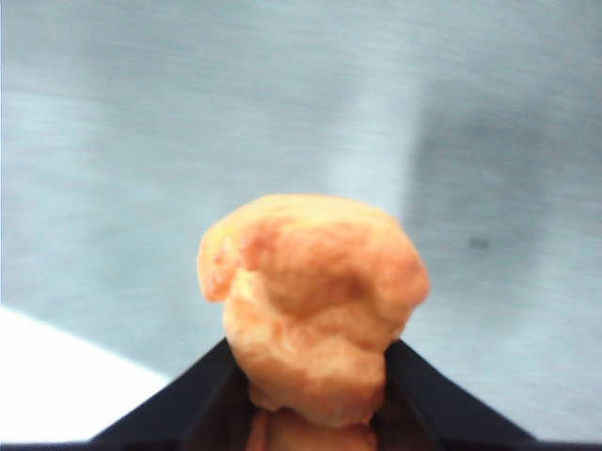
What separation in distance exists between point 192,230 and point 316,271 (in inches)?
7.50

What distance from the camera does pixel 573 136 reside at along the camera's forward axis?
0.182 meters

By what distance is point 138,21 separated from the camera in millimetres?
252

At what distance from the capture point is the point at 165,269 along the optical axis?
0.873ft

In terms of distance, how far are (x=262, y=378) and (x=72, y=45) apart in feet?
0.912

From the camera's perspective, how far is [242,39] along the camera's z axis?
231 mm

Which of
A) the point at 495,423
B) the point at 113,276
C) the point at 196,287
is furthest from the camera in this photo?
the point at 113,276

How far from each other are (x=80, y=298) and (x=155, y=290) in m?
0.066

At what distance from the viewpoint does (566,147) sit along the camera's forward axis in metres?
0.183

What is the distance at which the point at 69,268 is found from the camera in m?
0.296

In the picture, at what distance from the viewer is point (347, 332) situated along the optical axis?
0.081 meters

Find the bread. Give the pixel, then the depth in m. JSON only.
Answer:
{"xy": [315, 304], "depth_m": 0.081}

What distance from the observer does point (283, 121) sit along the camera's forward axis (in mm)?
228

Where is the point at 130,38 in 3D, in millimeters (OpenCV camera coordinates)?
(-107, -112, 256)

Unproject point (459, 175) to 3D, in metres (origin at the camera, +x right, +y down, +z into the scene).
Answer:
(0.071, -0.023, 0.199)

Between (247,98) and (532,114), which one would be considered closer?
(532,114)

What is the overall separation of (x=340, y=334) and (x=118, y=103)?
0.242 m

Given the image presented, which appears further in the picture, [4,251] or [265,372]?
[4,251]
